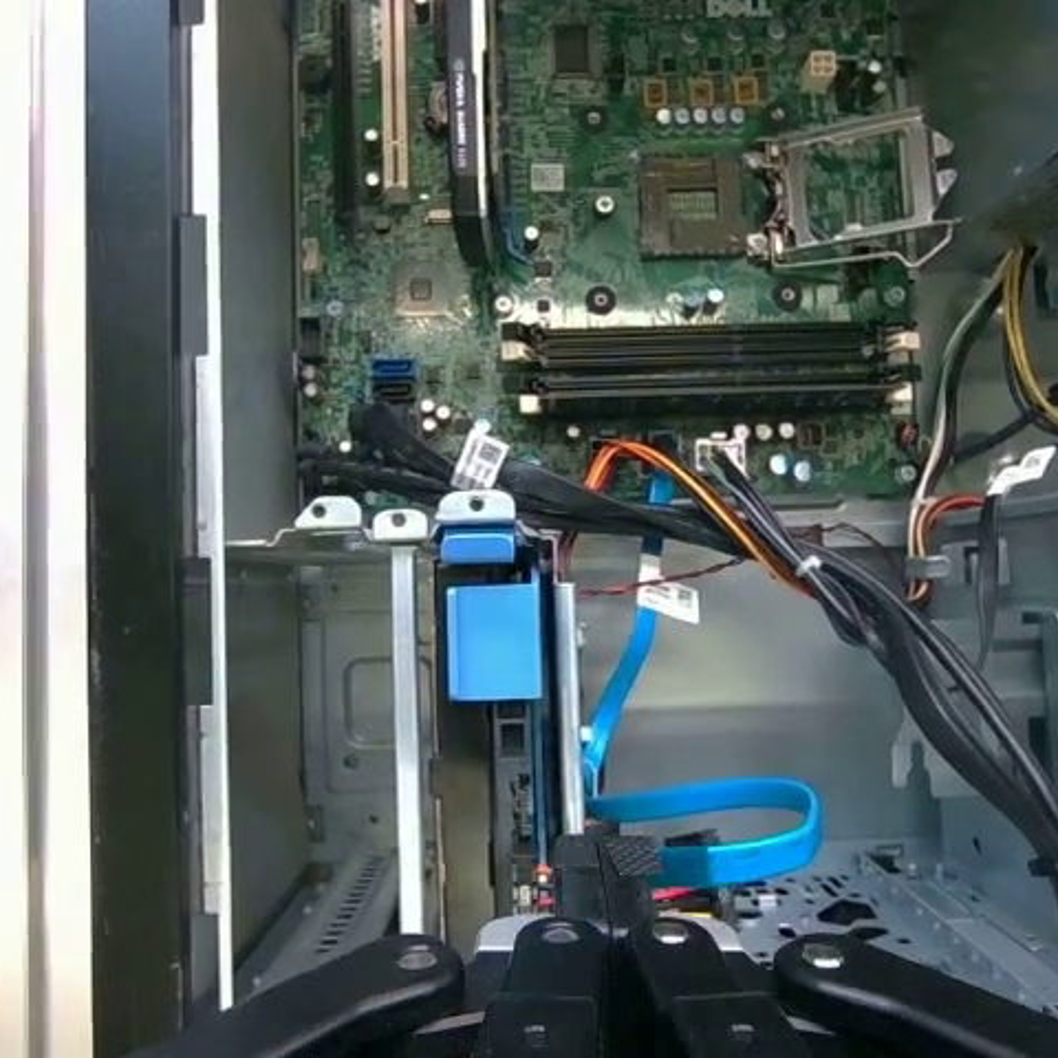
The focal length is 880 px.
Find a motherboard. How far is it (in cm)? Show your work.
Position in the image: (596, 221)
Endpoints: (300, 251), (907, 251)
Size in the image = 907 - 300 = 607 px
Real size ~ 23.6 cm
Depth = focal length * real size / size in the image = 880 * 23.6 / 607 = 34.2 cm
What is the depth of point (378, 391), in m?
0.338
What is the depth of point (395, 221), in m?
0.347
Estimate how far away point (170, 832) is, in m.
0.181
